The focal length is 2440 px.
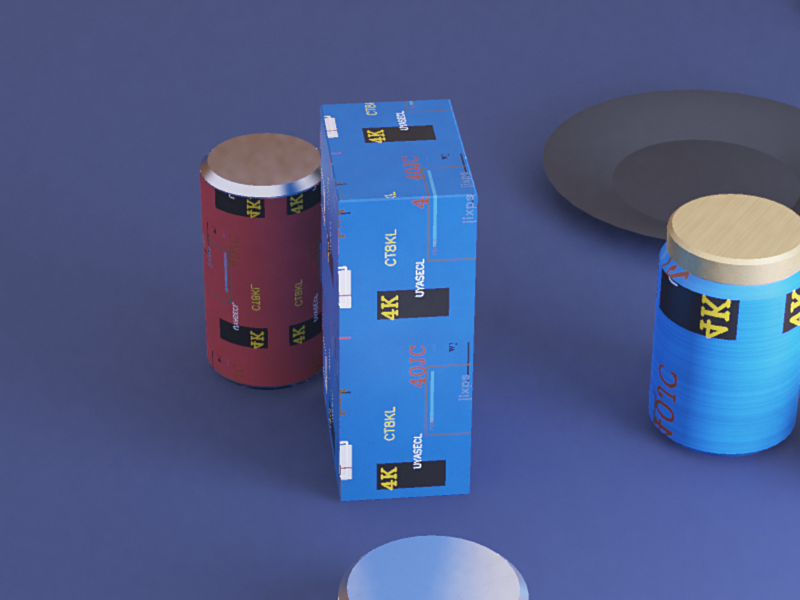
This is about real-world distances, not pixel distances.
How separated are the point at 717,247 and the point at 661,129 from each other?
0.354m

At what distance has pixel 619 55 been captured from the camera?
5.383 feet

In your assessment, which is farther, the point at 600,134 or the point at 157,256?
the point at 600,134

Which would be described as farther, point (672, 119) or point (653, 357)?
point (672, 119)

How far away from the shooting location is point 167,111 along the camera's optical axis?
5.134ft

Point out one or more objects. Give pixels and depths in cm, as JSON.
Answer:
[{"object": "jar", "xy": [727, 326], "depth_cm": 119.1}, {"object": "can", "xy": [263, 260], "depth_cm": 124.2}]

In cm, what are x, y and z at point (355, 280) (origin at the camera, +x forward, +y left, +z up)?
(113.7, 2.1, 0.9)

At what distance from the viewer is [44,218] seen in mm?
1444

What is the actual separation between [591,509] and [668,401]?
0.245ft

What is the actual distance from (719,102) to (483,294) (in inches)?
10.39

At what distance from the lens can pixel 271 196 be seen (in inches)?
48.17

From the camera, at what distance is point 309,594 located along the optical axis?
113.9 centimetres

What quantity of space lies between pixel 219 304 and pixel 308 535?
0.495 feet

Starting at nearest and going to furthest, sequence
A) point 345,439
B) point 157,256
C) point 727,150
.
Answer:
point 345,439 → point 157,256 → point 727,150

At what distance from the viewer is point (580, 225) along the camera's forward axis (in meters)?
1.441

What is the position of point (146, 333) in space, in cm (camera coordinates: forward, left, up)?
(133.5, 13.8, -1.8)

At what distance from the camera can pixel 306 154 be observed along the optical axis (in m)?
1.254

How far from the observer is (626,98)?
1546 mm
